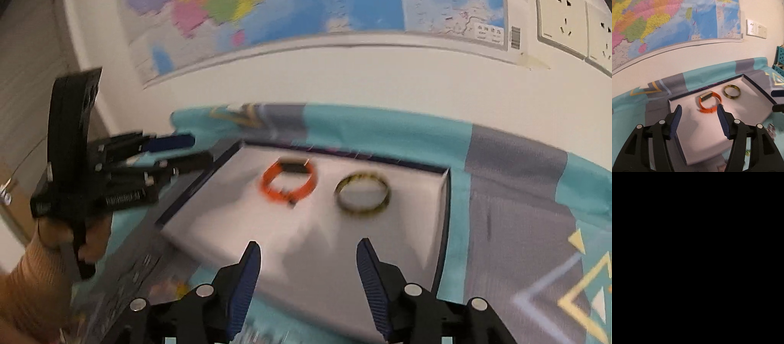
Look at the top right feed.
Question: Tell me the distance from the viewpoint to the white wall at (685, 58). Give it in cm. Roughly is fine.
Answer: 28 cm

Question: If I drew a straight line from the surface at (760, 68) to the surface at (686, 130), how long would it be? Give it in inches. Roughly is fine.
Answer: 21 in

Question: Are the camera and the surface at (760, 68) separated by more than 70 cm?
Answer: no

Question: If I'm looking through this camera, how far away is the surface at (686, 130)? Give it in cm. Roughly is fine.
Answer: 18 cm

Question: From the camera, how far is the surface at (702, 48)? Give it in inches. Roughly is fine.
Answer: 11 in

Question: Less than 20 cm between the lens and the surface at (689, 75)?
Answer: no

